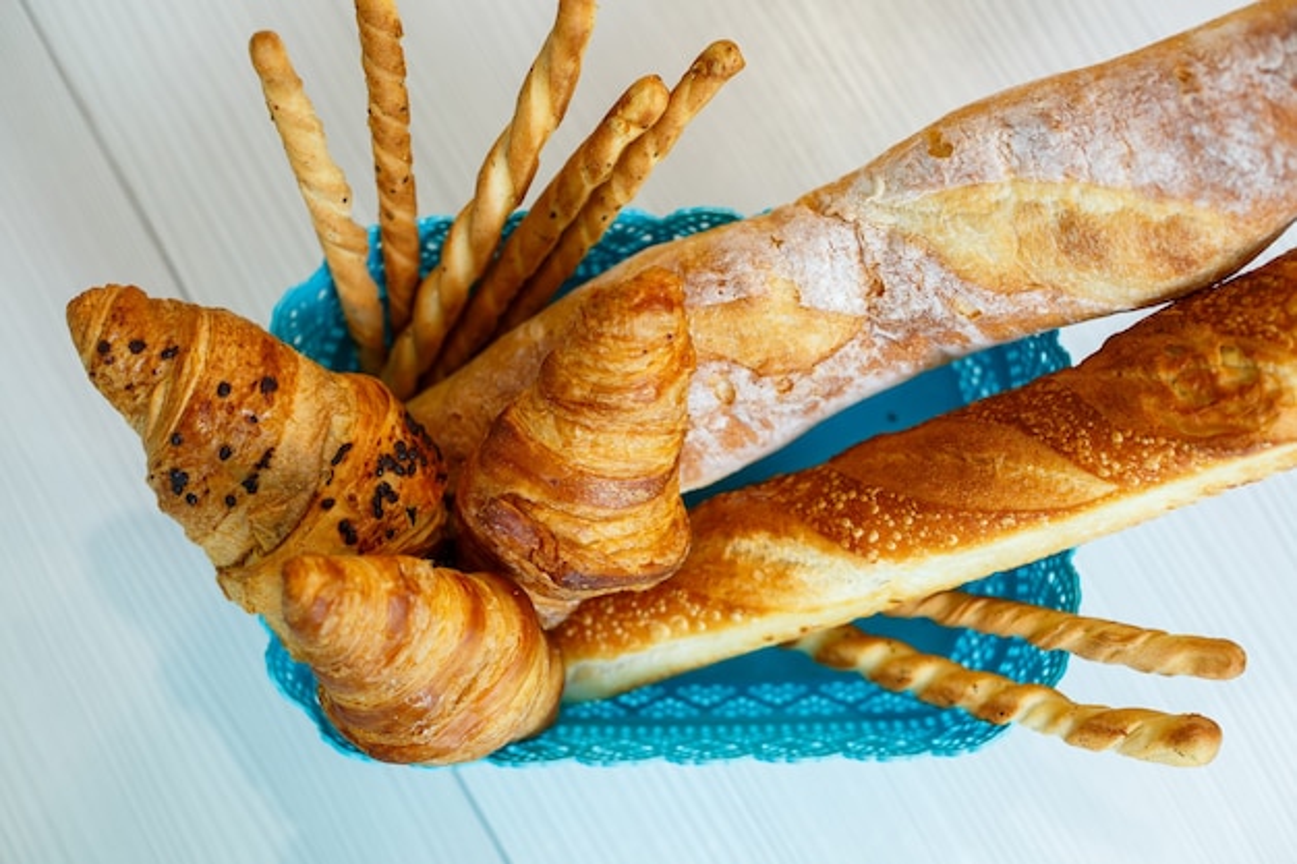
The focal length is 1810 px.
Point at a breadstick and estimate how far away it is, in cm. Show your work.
Location: (1016, 701)
Opposite edges: (792, 643), (1215, 755)
Size in the image = √((1215 − 792)² + (755 − 643)²) = 438 px
Physical size ≈ 13.4 cm
Distance = focal length × physical size ÷ size in the image = 1810 × 13.4 ÷ 438 = 55.4 cm
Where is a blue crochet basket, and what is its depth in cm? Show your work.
Location: (763, 680)
Opposite edges: (272, 326), (1055, 680)
Size in the image = √((1055 − 272)² + (680 − 326)²) = 859 px
Physical size ≈ 28.5 cm
Distance = focal length × physical size ÷ size in the image = 1810 × 28.5 ÷ 859 = 60.1 cm
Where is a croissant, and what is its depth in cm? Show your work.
Location: (257, 440)
Opposite edges: (67, 311), (427, 548)
Size in the image = √((427 − 67)² + (548 − 311)²) = 431 px
Physical size ≈ 12.2 cm
Distance = focal length × physical size ÷ size in the image = 1810 × 12.2 ÷ 431 = 51.2 cm
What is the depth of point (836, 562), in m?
0.564
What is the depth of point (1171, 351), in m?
0.528
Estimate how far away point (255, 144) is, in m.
0.658
